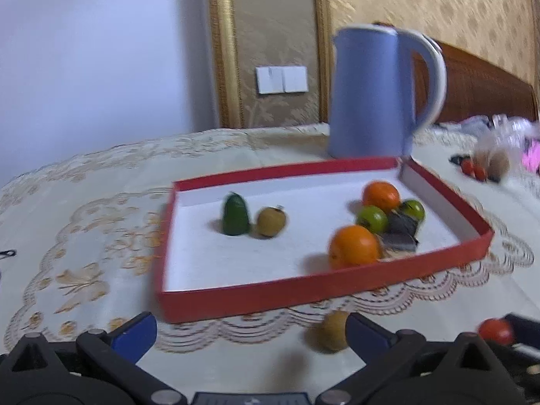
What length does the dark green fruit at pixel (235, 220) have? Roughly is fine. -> 42 mm.
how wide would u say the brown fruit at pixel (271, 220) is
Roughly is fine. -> 28 mm.
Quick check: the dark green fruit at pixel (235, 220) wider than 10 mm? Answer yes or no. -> Yes.
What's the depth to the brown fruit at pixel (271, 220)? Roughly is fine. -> 268 mm.
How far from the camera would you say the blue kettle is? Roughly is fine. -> 378 mm.
